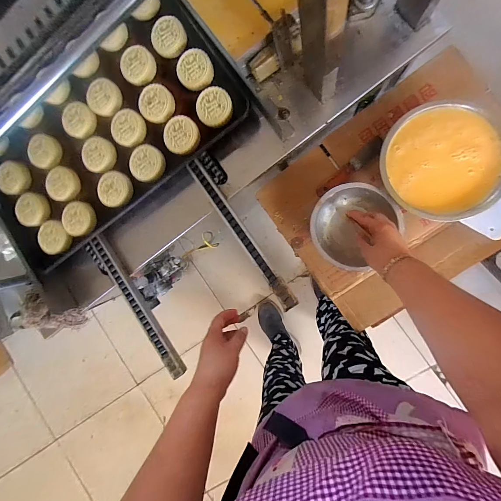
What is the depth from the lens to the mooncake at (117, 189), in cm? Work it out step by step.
Opposite edges: (115, 170), (115, 208)
True size across the line of sight ≈ 8.0 cm
Size in the image = 208 − 170 = 38 px
Focal length ≈ 270 px
Depth = focal length × true size ÷ size in the image = 270 × 8.0 ÷ 38 = 56.8 cm
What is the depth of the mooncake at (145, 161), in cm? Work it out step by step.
Opposite edges: (147, 143), (147, 183)
True size across the line of sight ≈ 8.1 cm
Size in the image = 183 − 143 = 40 px
Depth = focal length × true size ÷ size in the image = 270 × 8.1 ÷ 40 = 54.7 cm
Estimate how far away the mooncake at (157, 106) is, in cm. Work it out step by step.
Opposite edges: (157, 83), (157, 124)
True size across the line of sight ≈ 8.4 cm
Size in the image = 124 − 83 = 41 px
Depth = focal length × true size ÷ size in the image = 270 × 8.4 ÷ 41 = 55.3 cm
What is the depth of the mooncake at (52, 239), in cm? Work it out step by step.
Opposite edges: (54, 219), (54, 255)
True size across the line of sight ≈ 7.9 cm
Size in the image = 255 − 219 = 36 px
Depth = focal length × true size ÷ size in the image = 270 × 7.9 ÷ 36 = 59.2 cm
